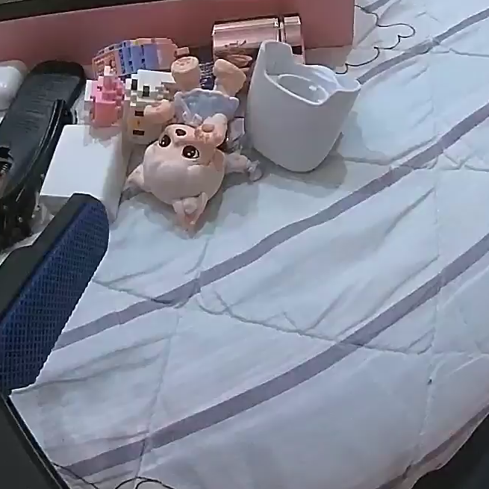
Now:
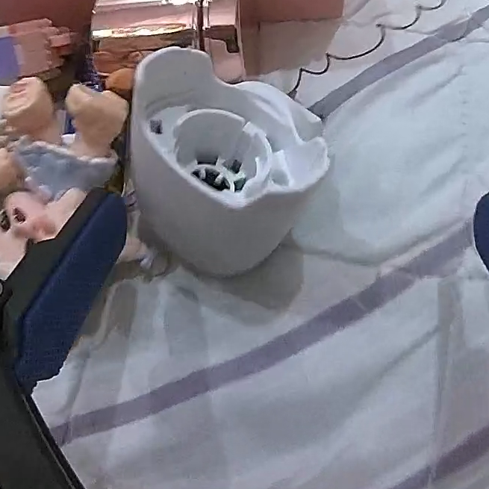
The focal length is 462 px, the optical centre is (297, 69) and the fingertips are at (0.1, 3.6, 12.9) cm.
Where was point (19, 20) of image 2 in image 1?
[153, 37]
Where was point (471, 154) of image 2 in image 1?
[437, 107]
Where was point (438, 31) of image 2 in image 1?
[412, 49]
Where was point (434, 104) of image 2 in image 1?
[412, 85]
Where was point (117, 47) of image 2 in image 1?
[228, 50]
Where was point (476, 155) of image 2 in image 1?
[440, 108]
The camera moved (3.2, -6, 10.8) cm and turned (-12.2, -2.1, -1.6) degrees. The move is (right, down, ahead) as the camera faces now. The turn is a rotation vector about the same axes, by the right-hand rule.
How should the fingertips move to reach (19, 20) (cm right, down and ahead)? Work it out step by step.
Same point in image 1: (153, 37)
Lens distortion: too large to triangulate
Depth: about 18.3 cm
Right of the camera: about -12.7 cm
Down from the camera: about -2.2 cm
From the fingertips = (right, down, depth) - fingertips = (-12.7, -2.2, 18.3) - (0.1, 3.6, 12.9) = (-12.8, -5.8, 5.4) cm
Between the fingers? no
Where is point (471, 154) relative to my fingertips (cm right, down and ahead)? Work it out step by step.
Same point in image 1: (437, 107)
Lens distortion: large, but it has little effect on this depth
Corrected for the turn = (437, 107) rotated by (12.2, 2.1, 1.6) degrees = (457, 12)
Shift in y = 12 - 154 = -142 px
Pixels from centre = 12 - 69 = -57 px
Depth = (focal length * move down - pixels from centre * move ahead) / shift = (462 * (-6) - (-57) * 10.8) / (-142) = (-2772 - (-615.6)) / (-142) = -2156.4 / (-142) = 15.2 cm
Right of the camera: about 6.1 cm
Down from the camera: about 2.9 cm
From the fingertips = (right, down, depth) - fingertips = (6.1, 2.9, 15.2) - (0.1, 3.6, 12.9) = (6.0, -0.7, 2.3) cm
Between the fingers? no
